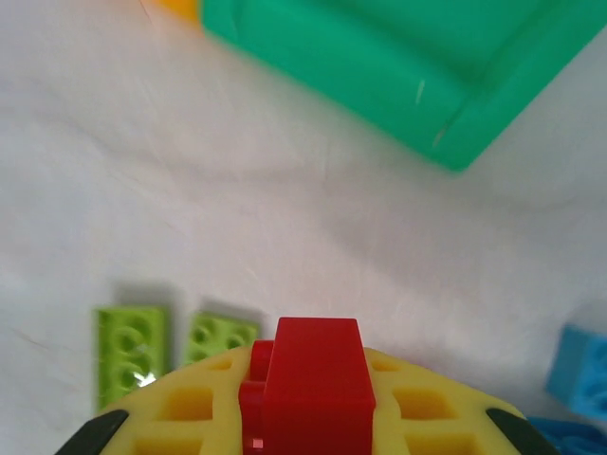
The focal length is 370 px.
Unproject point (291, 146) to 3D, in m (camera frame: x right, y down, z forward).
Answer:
(-0.004, -0.039, 0.177)

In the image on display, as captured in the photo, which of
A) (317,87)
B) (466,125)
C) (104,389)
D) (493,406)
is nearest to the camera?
(493,406)

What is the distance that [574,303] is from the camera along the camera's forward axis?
16.3 centimetres

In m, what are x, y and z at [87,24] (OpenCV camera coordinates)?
(-0.108, -0.105, 0.189)

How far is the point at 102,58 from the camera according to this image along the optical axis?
0.616ft

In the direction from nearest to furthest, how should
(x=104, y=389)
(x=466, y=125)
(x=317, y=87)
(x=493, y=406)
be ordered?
1. (x=493, y=406)
2. (x=466, y=125)
3. (x=317, y=87)
4. (x=104, y=389)

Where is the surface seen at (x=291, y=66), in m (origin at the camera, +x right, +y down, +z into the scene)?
(-0.003, -0.064, 0.148)

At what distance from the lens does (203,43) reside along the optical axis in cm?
18.3

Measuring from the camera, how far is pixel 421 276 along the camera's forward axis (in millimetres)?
170

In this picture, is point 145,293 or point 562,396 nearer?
point 562,396

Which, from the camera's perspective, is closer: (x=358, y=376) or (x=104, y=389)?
(x=358, y=376)

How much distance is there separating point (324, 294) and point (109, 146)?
130 mm

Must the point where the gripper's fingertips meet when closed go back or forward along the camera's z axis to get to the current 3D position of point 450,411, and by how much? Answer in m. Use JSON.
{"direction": "back", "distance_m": 0.032}

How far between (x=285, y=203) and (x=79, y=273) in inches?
4.35

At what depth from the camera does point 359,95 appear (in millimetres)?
142

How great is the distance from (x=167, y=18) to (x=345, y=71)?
10.7 cm

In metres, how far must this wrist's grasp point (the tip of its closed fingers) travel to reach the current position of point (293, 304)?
0.083

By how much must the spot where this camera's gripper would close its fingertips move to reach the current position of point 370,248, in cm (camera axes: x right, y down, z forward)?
(3.1, -2.6, 7.9)

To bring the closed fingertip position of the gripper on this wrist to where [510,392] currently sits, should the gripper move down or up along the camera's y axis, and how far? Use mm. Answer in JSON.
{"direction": "down", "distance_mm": 38}

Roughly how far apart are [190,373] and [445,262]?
129 millimetres

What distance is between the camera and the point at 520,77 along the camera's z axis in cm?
11.0

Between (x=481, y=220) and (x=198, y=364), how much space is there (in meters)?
0.140

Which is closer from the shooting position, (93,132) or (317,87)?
(317,87)

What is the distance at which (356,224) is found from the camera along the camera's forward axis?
0.568 ft

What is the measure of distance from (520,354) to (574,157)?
91 millimetres

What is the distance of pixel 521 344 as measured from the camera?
0.165 metres

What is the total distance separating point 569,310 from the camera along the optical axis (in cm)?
16.3
